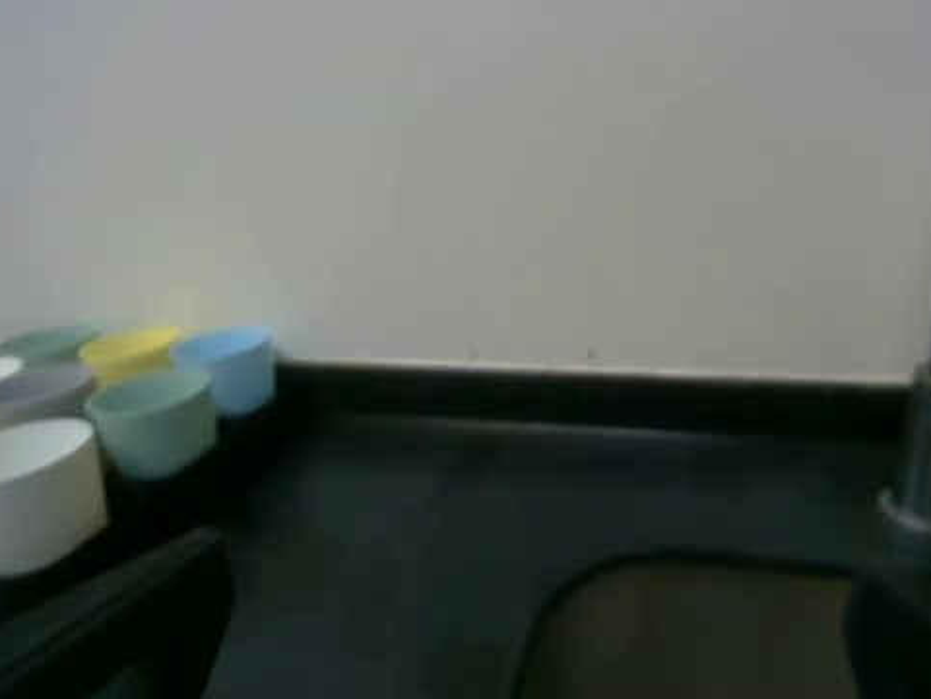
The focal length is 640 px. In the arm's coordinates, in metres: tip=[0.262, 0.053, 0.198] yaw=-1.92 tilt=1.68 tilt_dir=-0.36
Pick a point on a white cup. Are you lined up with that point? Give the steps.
White cup: pixel (12, 486)
Going straight down, the gripper lands: below the image
Gap right in the image ≈ -0.295 m
Gap up in the image ≈ 0.202 m
Image right, in the arm's axes = (cos(yaw), sin(yaw)) = (cos(-1.92), sin(-1.92)) = (-0.342, -0.940)
Image up, in the arm's axes = (-sin(yaw), cos(yaw)) = (0.940, -0.342)
Move = gap right * image right + gap up * image up = -0.295 * (-0.342, -0.940) + 0.202 * (0.940, -0.342) = (0.291, 0.208) m
Goal = tip + move = (0.262, 0.053) + (0.291, 0.208) = (0.553, 0.261) m
Distance to move = sqrt(0.291^2 + 0.208^2) = 0.358 m
Lined up (within 0.02 m)? 0.358 >= 0.02, so no
